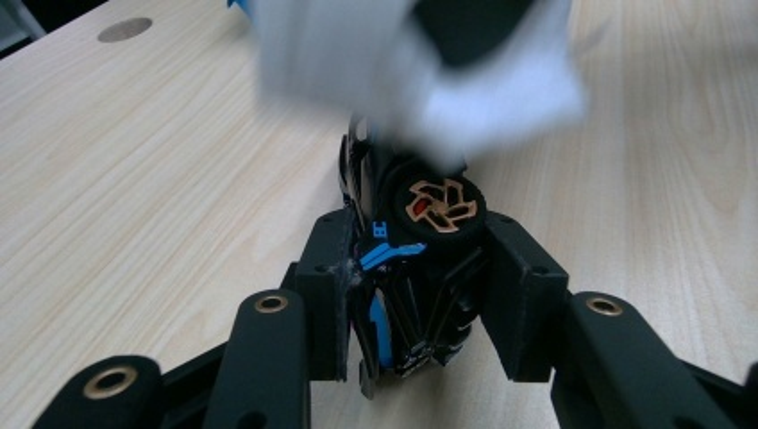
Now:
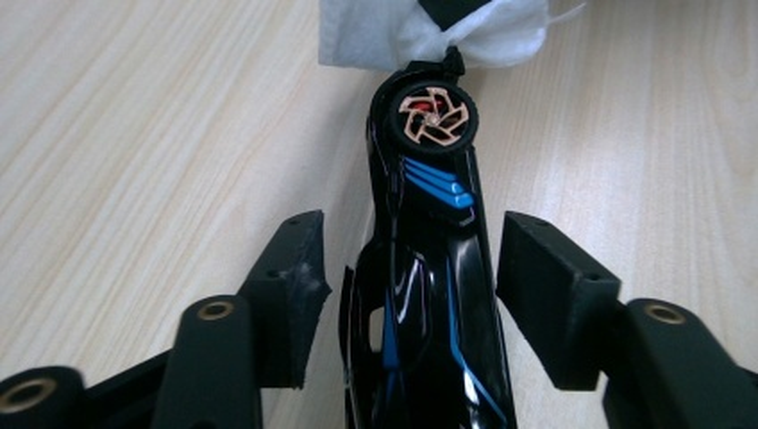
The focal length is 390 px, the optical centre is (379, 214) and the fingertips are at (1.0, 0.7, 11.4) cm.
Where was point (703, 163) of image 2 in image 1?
[685, 202]
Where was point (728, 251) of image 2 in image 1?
[723, 277]
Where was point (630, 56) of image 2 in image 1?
[604, 122]
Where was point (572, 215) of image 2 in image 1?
[559, 246]
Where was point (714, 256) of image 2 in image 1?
[708, 281]
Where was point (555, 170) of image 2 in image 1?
[540, 209]
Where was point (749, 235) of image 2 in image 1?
[744, 261]
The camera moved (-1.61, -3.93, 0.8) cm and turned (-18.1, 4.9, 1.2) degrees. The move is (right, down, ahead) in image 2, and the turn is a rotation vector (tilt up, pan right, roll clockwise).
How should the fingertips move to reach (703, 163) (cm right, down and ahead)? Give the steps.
In image 1: (685, 202)
Lens distortion: small
Corrected for the turn = (685, 202) rotated by (18.1, -4.9, -1.2) degrees = (650, 72)
Shift in y = 72 - 163 = -91 px
Pixels from centre = 72 - 214 = -142 px
Depth = (focal length × move down - pixels from centre × move ahead) / shift = (390 × (-3.93) - (-142) × 0.8) / (-91) = (-1532.7 - (-113.6)) / (-91) = -1419.1 / (-91) = 15.6 cm
Right of the camera ≈ 13.1 cm
Down from the camera ≈ -2.1 cm
From the fingertips = (right, down, depth) - fingertips = (13.1, -2.1, 15.6) - (1.0, 0.7, 11.4) = (12.1, -2.8, 4.2) cm
Between the fingers? no
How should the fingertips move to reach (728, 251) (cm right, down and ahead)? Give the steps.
In image 1: (723, 277)
Lens distortion: small
Corrected for the turn = (723, 277) rotated by (18.1, -4.9, -1.2) degrees = (668, 146)
Shift in y = 146 - 251 = -105 px
Pixels from centre = 146 - 214 = -68 px
Depth = (focal length × move down - pixels from centre × move ahead) / shift = (390 × (-3.93) - (-68) × 0.8) / (-105) = (-1532.7 - (-54.4)) / (-105) = -1478.3 / (-105) = 14.1 cm
Right of the camera ≈ 12.8 cm
Down from the camera ≈ 1.3 cm
From the fingertips = (right, down, depth) - fingertips = (12.8, 1.3, 14.1) - (1.0, 0.7, 11.4) = (11.8, 0.6, 2.7) cm
Between the fingers? no
